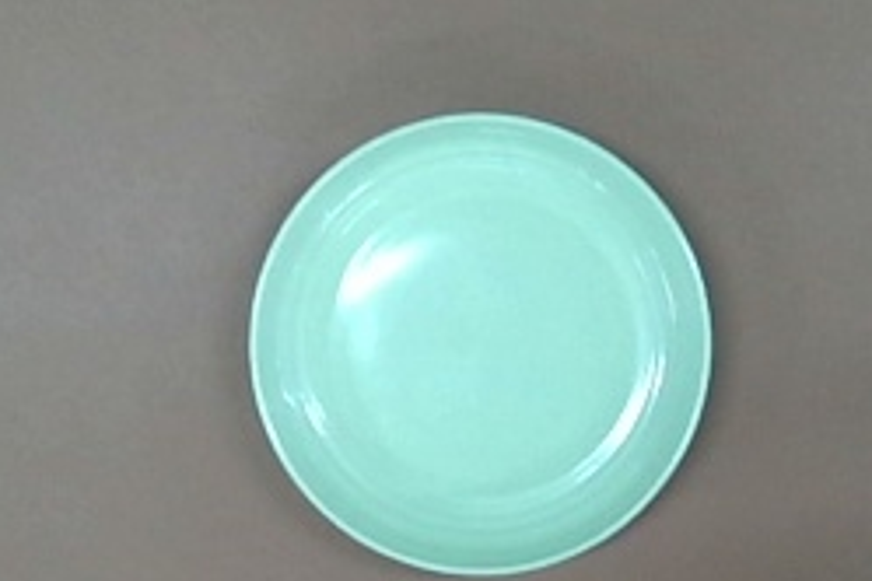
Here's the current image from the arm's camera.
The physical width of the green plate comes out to 20.0 cm.
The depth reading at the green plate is 60.9 cm.
